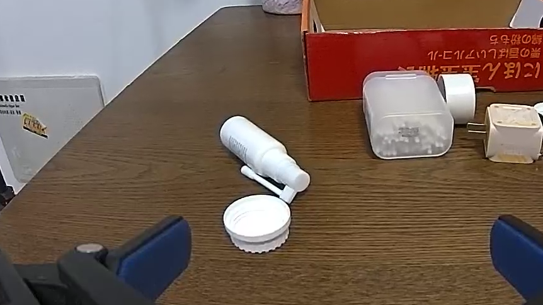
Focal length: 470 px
### Drag the red cardboard box at (518, 40) horizontally toward the nearest side edge of the frame. Which of its sides is at the back, left or right?
Left.

### Hooking the red cardboard box at (518, 40) and towing it rightward across the picture would take it which way, toward the centre or away from the centre?
Away from the centre.

